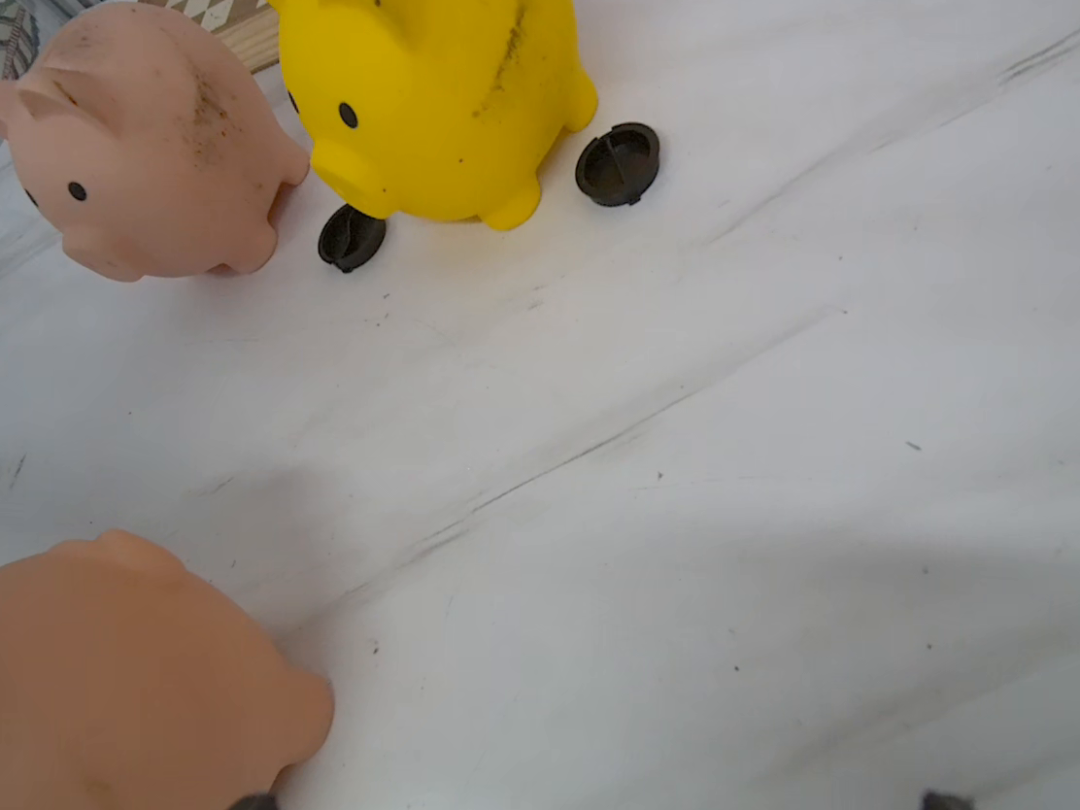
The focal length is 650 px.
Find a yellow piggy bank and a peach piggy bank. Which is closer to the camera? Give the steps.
Yellow piggy bank: pixel (435, 83), depth ~ 20.8 cm
Peach piggy bank: pixel (156, 155), depth ~ 27.1 cm
Compare the depths: 20.8 < 27.1
Closer to the camera: yellow piggy bank
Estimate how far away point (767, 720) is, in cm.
17.4
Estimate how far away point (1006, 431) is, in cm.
17.7
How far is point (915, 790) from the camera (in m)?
0.156
